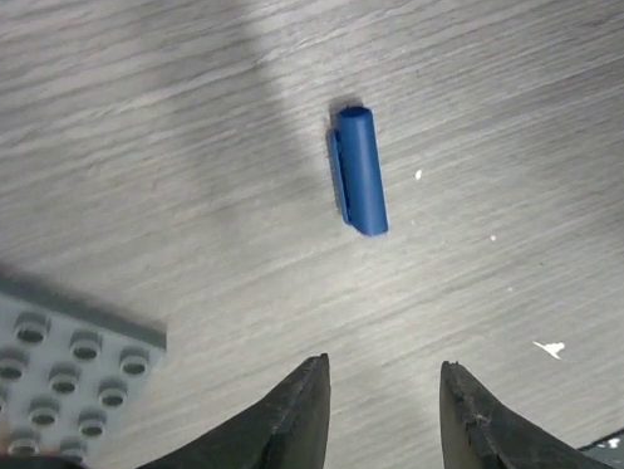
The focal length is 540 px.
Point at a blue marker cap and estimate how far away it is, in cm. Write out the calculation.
Location: (353, 137)
Opposite edges: (347, 107), (365, 234)
Size in the image = √((365 − 347)² + (234 − 107)²) = 128 px
Physical size ≈ 4.1 cm
Depth = focal length × physical size ÷ size in the image = 540 × 4.1 ÷ 128 = 17.3 cm
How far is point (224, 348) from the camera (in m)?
0.206
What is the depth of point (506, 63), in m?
0.177
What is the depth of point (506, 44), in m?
0.173
